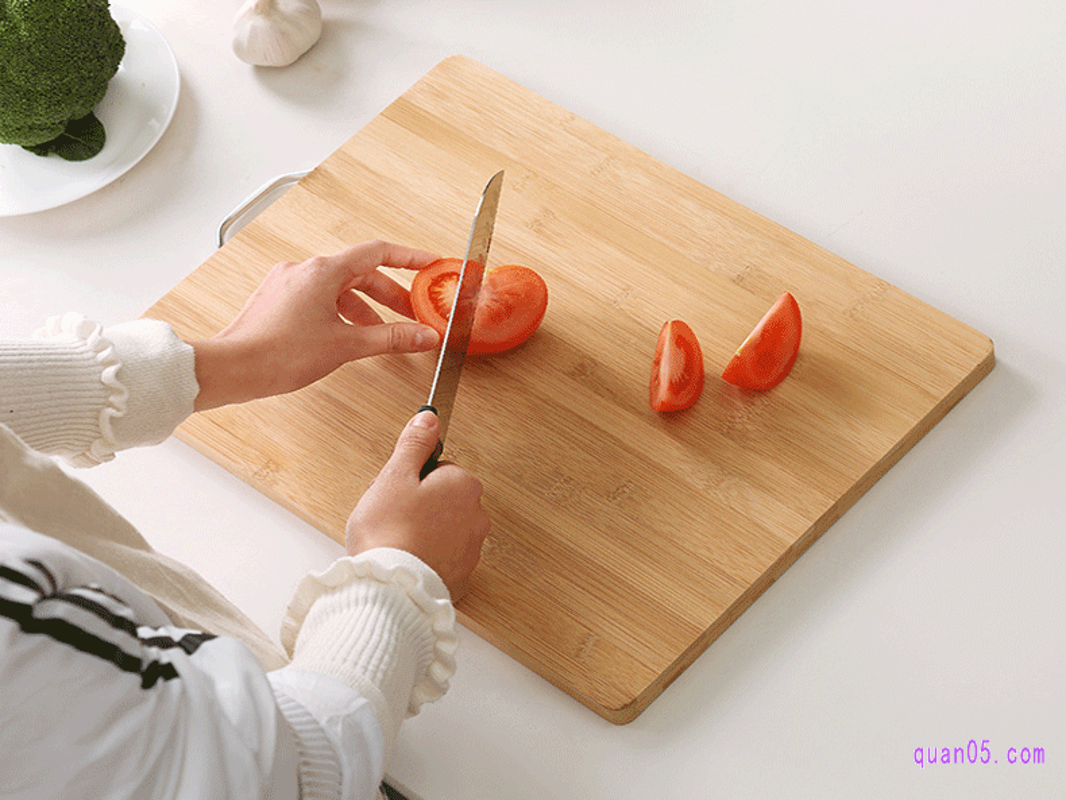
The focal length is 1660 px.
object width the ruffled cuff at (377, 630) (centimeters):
9
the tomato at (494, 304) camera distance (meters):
0.94
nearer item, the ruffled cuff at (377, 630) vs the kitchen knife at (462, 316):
ruffled cuff
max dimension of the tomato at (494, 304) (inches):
3
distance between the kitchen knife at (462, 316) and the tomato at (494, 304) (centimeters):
3
